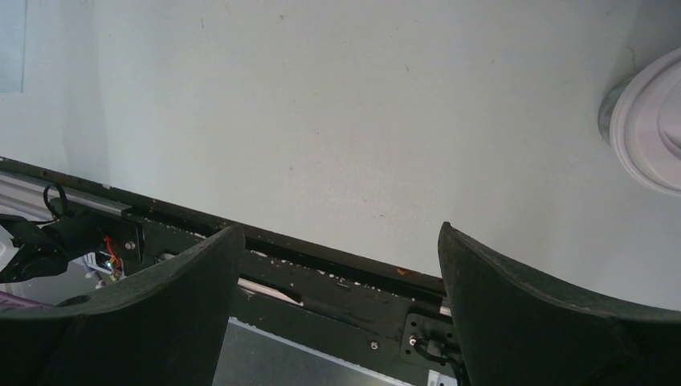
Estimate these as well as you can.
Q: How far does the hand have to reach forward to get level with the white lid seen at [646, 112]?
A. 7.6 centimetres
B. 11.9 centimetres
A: A
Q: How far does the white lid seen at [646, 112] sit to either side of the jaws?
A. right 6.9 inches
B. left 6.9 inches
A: A
